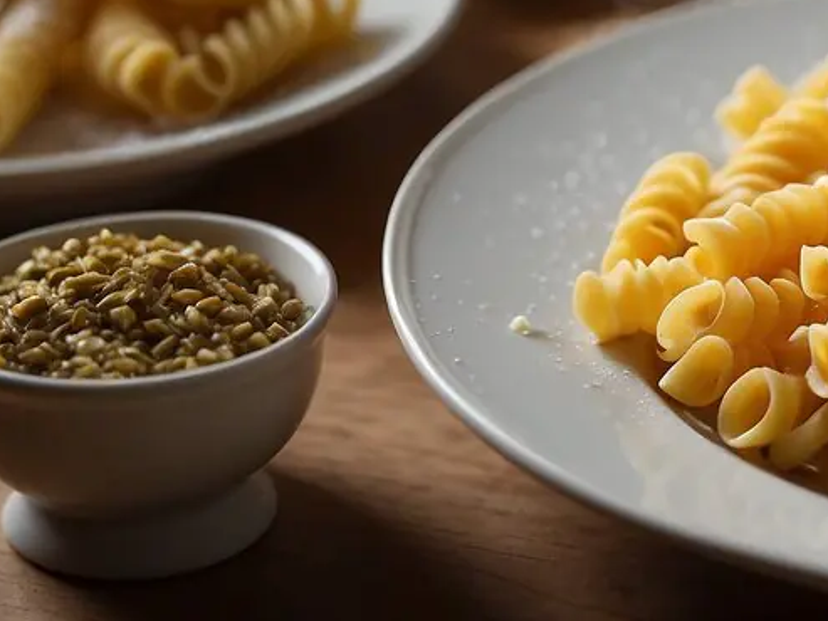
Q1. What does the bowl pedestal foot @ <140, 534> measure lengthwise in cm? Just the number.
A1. 5.2

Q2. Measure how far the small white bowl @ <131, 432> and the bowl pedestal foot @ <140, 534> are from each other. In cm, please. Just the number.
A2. 3.3

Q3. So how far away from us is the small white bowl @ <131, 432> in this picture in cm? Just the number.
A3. 67.1

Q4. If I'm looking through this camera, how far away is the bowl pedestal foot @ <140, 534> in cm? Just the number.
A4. 69.4

